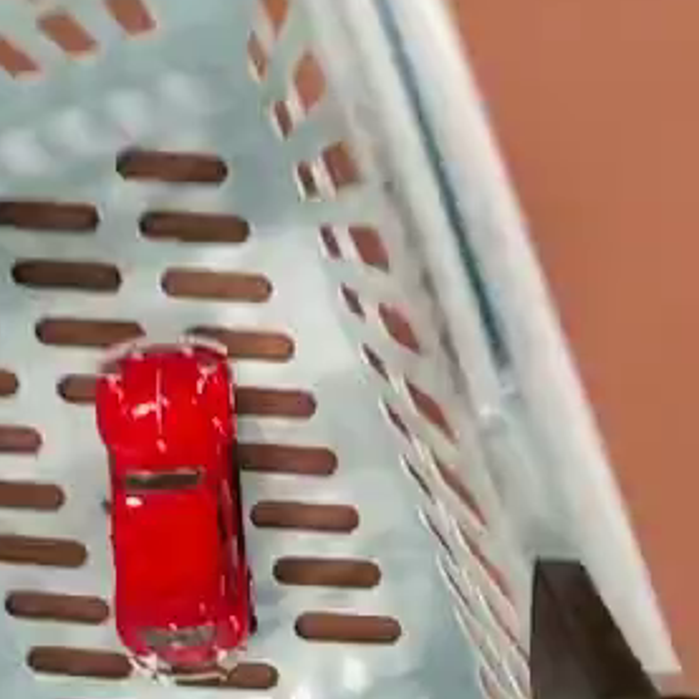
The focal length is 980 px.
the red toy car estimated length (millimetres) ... 104
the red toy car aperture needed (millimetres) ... 41
